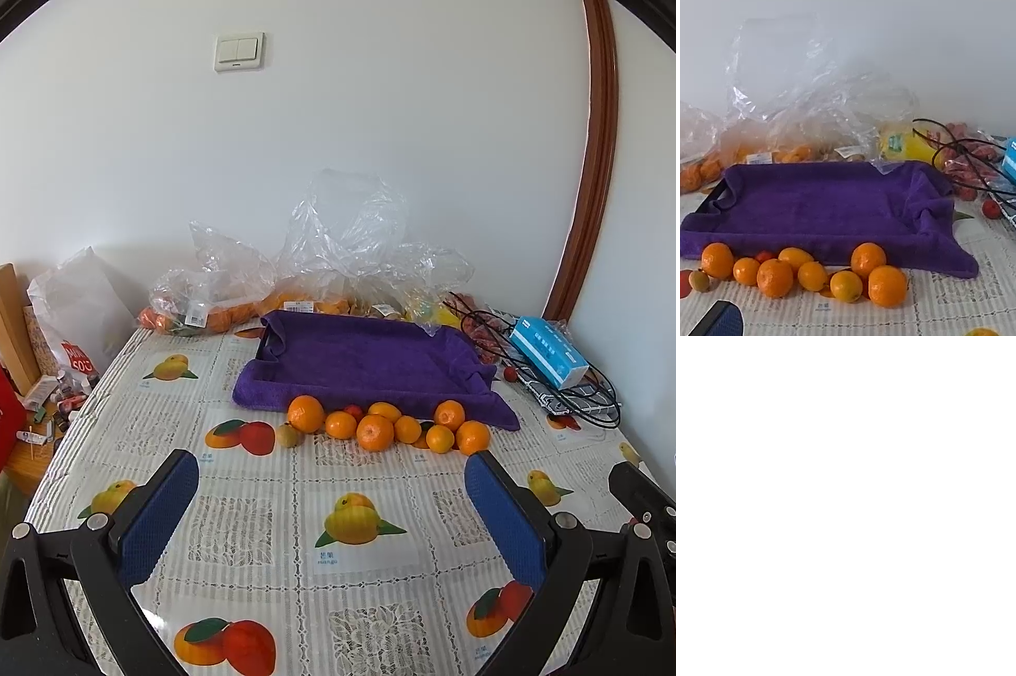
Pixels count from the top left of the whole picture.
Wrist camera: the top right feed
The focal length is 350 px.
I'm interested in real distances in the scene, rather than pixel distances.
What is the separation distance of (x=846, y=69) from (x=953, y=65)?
0.20 meters

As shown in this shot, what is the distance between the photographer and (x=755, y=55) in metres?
0.51

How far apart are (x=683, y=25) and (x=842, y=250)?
0.55m

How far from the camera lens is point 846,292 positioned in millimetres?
341

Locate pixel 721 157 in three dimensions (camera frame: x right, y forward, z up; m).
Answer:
(-0.228, 0.600, 0.023)

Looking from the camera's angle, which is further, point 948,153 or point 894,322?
point 948,153

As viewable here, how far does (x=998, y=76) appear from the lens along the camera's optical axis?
625 mm

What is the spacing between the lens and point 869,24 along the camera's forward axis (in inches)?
23.66

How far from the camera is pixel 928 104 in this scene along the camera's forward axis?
66.5cm

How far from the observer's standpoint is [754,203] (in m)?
0.55

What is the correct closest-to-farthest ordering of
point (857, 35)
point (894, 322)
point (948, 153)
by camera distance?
1. point (894, 322)
2. point (948, 153)
3. point (857, 35)

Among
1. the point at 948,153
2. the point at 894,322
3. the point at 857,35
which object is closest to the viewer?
the point at 894,322

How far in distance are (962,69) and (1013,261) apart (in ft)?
1.29

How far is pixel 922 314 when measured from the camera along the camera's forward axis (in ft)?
1.06

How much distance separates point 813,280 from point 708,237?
15.5cm

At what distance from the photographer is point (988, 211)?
1.511ft

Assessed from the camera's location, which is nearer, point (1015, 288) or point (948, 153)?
point (1015, 288)

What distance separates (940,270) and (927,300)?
46 mm

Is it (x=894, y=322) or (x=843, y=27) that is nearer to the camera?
(x=894, y=322)

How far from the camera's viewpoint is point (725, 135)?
1.731ft

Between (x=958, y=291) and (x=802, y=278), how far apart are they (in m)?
0.17

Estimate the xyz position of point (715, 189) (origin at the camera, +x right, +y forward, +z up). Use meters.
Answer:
(-0.216, 0.539, -0.031)

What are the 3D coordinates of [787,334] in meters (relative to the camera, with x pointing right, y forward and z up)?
(-0.064, 0.316, -0.162)
